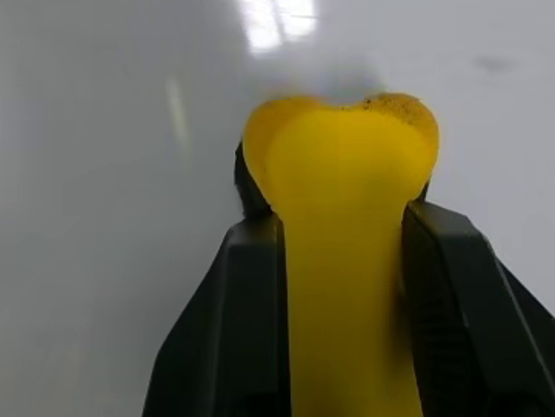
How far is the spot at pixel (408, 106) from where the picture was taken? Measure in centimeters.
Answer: 10.3 cm
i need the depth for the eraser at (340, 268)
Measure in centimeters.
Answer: 9.3 cm
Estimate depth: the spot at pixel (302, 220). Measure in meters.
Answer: 0.093 m
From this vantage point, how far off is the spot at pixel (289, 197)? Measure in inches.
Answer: 3.7 in
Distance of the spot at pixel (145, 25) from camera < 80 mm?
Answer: no
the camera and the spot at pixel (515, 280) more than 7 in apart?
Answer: no
